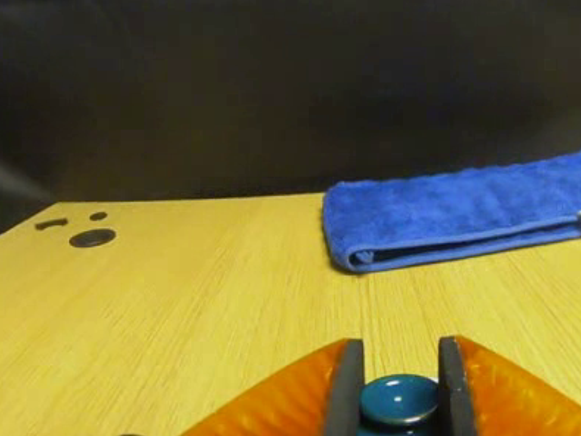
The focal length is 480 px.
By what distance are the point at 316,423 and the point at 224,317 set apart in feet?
0.734

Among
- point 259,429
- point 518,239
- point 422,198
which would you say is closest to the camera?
point 259,429

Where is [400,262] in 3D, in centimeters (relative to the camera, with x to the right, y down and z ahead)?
(8.3, 4.1, 35.5)

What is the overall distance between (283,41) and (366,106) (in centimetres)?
12.1

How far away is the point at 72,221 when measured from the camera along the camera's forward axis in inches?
21.55

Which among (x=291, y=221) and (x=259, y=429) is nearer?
(x=259, y=429)

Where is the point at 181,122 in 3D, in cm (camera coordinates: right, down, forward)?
(-12.7, -11.6, 51.8)

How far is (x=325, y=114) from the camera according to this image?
0.499 meters

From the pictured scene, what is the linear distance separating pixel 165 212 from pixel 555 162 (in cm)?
46.5

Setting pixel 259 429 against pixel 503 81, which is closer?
pixel 259 429

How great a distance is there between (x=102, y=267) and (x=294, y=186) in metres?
0.250

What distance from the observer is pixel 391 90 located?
477mm

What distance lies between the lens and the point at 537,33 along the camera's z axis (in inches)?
16.69

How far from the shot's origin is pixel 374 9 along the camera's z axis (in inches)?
16.88

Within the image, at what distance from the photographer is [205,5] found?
438mm

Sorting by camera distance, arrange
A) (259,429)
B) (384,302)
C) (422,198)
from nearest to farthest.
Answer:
(259,429)
(384,302)
(422,198)

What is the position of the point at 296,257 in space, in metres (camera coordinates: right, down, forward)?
(0.004, 0.038, 0.403)

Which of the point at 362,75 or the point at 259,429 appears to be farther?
the point at 362,75

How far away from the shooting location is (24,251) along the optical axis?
0.460m

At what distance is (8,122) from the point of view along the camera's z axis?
52.3 centimetres

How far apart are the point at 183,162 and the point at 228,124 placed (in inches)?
3.18

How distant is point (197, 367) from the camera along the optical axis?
262mm

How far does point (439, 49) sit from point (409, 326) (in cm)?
33.6
